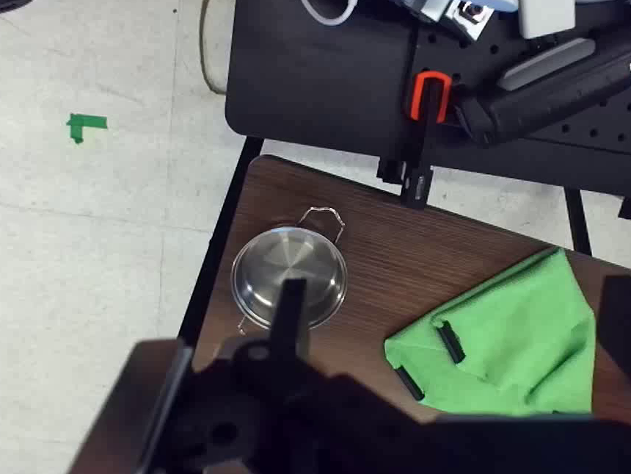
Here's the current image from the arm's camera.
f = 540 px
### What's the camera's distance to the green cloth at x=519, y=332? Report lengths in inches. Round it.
20 inches

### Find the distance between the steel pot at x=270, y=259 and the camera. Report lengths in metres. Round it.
0.48 metres

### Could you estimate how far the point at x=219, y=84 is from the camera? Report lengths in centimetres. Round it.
110 centimetres

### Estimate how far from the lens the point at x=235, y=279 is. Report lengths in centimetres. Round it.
47 centimetres

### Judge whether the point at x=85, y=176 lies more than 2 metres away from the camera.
No

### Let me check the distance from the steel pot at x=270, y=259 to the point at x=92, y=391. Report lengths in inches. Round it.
42 inches

